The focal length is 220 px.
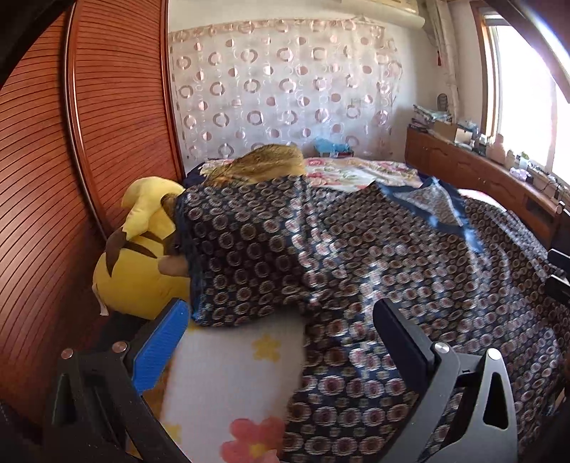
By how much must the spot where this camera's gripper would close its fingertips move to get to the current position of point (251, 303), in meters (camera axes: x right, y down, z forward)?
(-0.025, 0.024, 0.063)

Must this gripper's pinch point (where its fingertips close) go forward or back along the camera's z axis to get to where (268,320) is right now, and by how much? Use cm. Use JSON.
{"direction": "forward", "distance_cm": 5.7}

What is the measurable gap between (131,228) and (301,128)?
1857 mm

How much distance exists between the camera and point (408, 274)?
0.21m

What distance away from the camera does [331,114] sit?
5.834ft

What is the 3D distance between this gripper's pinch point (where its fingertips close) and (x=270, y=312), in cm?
6.5

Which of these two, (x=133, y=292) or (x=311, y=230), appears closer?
(x=311, y=230)

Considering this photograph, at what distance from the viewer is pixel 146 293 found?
36.1 cm

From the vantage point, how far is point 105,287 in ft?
1.08

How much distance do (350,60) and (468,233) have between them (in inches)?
80.35

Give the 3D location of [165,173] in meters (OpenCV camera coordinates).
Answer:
(-0.584, -0.331, 0.978)

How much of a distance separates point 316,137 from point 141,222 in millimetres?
1883

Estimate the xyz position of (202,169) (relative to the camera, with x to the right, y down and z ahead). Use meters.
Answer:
(-0.449, -0.404, 1.178)

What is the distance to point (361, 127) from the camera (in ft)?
5.97

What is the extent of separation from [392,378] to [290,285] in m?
0.12

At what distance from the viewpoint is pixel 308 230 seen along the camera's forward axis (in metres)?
0.25

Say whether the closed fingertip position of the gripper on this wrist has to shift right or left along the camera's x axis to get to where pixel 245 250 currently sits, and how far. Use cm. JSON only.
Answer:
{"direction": "left", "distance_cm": 3.4}

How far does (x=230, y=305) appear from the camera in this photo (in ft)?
0.64

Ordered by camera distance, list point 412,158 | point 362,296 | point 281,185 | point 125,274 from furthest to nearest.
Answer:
1. point 412,158
2. point 125,274
3. point 281,185
4. point 362,296

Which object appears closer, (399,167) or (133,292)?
(133,292)

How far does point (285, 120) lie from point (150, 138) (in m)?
1.34

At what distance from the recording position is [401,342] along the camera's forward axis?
72 mm

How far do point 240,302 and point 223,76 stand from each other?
2.07 m

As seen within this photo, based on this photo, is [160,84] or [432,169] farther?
[432,169]

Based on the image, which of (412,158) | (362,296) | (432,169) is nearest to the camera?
(362,296)

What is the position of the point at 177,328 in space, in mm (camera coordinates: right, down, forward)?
(-50, 44, 94)

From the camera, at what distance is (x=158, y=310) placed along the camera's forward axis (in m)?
0.38
